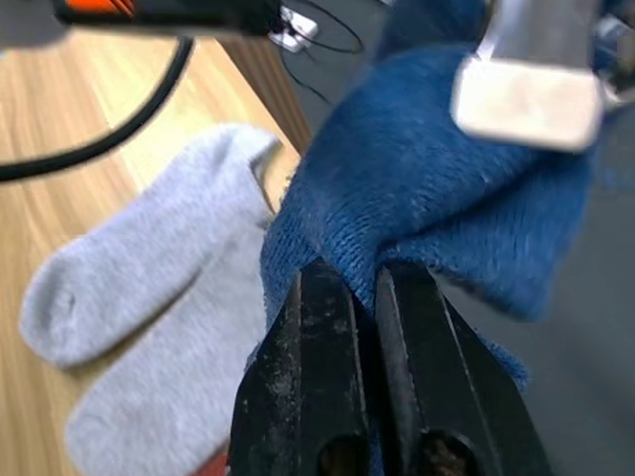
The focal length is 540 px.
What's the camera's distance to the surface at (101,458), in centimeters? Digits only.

27.3

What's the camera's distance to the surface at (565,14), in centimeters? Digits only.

8.2

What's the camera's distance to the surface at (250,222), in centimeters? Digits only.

31.8

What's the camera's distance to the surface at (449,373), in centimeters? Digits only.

6.6

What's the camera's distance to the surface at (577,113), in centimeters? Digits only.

8.3

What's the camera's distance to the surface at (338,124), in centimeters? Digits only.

10.4

